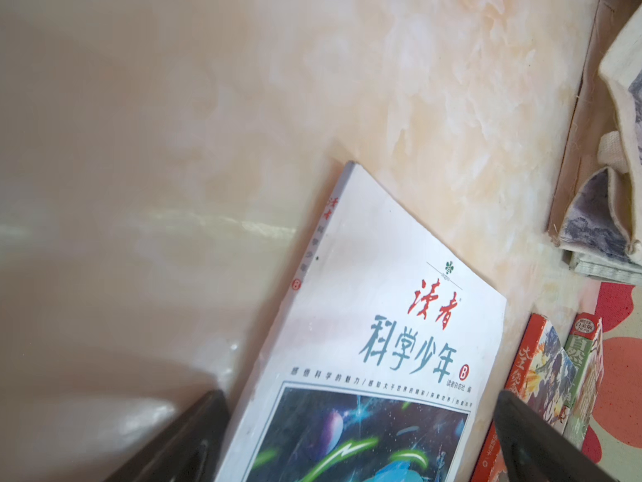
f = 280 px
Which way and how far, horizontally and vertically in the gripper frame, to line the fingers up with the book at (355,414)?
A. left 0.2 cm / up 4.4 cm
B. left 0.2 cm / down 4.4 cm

B

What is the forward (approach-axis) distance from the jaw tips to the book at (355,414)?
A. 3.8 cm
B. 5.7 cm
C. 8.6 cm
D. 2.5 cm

D

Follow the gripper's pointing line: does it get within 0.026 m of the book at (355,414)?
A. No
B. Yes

A

